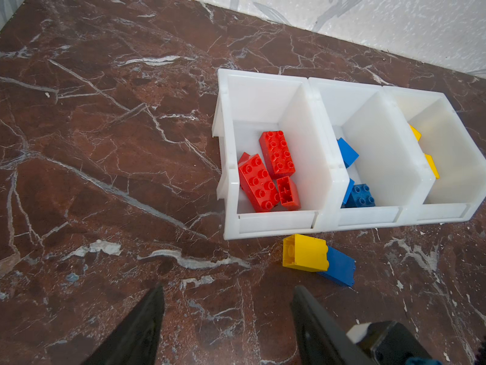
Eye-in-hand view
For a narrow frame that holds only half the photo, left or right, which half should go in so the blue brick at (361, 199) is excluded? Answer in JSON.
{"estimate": "left"}
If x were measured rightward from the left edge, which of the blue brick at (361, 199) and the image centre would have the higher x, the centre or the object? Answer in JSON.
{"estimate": "the object"}
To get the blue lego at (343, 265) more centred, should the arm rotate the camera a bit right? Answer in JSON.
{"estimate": "yes"}
